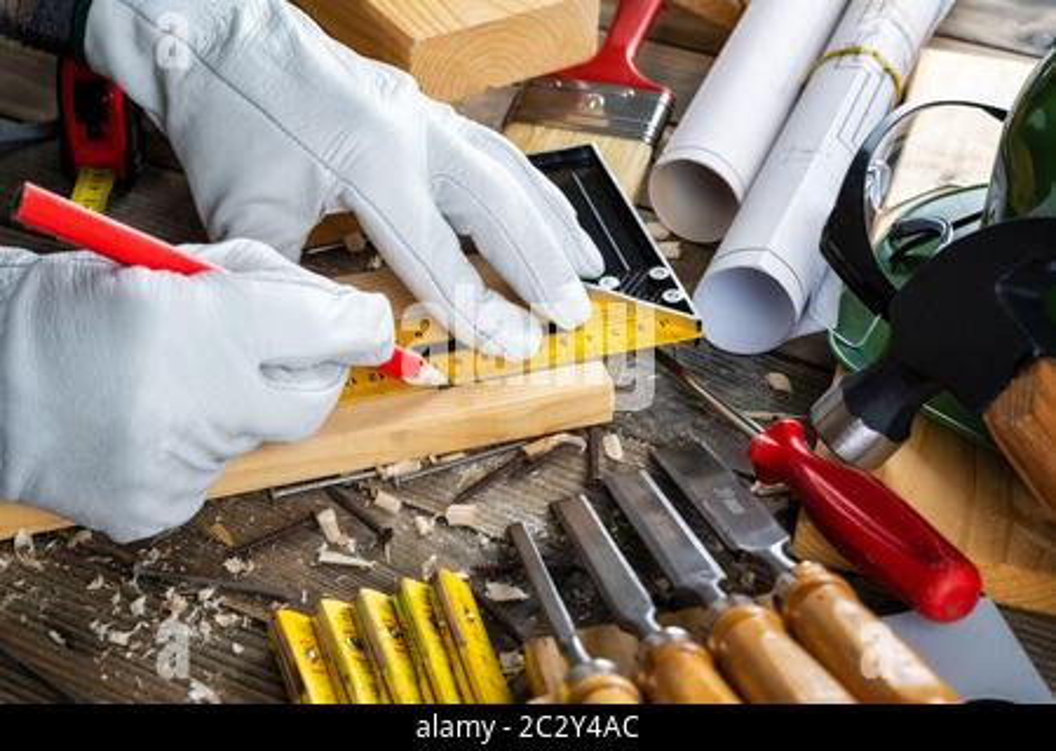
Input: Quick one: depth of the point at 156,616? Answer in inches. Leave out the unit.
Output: 34.2
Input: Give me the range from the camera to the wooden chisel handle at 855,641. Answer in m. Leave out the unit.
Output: 0.744
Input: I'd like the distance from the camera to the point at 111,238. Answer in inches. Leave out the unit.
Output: 32.8
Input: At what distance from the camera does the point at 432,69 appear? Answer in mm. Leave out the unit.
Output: 1051
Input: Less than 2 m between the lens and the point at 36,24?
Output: Yes.
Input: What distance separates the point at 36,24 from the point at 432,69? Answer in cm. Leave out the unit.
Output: 21.4
